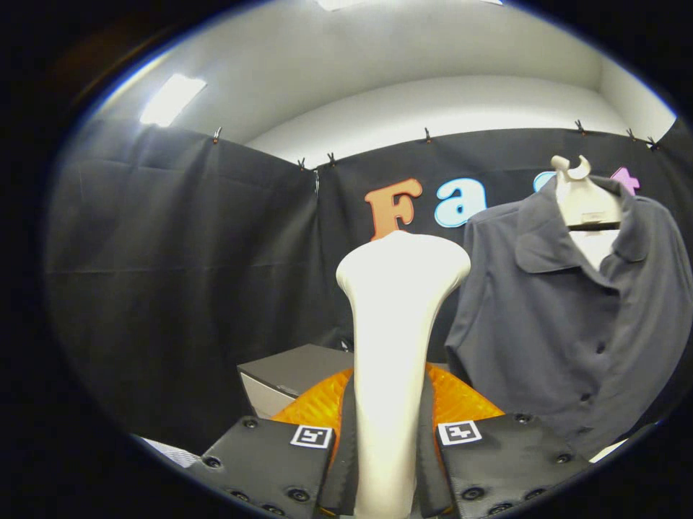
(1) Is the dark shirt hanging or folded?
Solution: The dark shirt is hanging on a hanger.
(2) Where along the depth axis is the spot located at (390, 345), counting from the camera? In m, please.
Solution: approximately 0.109 metres
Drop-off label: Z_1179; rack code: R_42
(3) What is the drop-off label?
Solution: Z_1179
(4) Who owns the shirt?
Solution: Can't tell from the photo.
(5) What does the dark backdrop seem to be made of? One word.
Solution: Fabric
